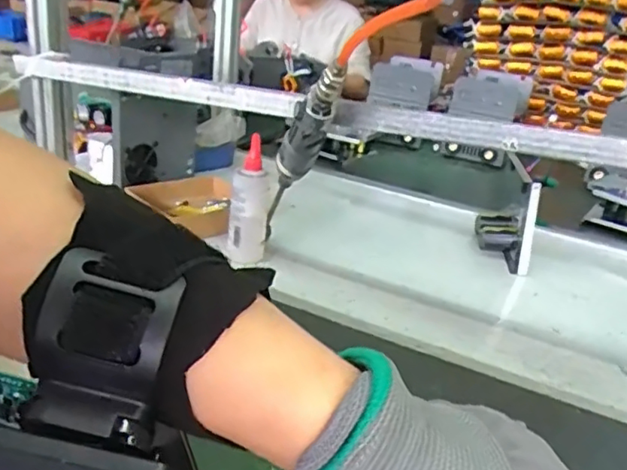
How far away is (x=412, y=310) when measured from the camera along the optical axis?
78.3cm

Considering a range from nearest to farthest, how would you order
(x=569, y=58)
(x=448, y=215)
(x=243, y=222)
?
(x=243, y=222) < (x=448, y=215) < (x=569, y=58)

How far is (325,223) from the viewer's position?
1.009 m

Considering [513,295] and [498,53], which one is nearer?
[513,295]

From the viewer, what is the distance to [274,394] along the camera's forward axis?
0.167 meters

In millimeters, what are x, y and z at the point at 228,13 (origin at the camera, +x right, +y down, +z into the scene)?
(-159, -415, 1101)

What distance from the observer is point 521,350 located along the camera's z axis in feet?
2.331

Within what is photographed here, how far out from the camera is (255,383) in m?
0.166

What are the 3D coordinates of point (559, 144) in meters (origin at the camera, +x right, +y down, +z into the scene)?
(0.219, -0.081, 0.523)

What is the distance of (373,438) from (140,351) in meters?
0.068

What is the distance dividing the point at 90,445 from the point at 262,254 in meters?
0.668

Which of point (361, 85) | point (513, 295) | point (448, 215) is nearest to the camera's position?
point (513, 295)

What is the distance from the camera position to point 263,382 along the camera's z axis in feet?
0.548

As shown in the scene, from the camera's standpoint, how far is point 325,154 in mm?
1252

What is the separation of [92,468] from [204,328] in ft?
0.161

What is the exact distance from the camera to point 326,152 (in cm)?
126.2

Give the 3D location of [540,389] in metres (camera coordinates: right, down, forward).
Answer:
(0.238, 0.162, 0.616)

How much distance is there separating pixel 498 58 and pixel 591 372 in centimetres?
112.3

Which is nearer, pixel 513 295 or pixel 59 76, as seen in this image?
pixel 59 76

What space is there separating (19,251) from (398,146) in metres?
1.244

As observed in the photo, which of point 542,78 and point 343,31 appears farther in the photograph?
point 343,31

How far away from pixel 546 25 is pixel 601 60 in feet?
0.546

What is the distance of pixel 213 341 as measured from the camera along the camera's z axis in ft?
0.545
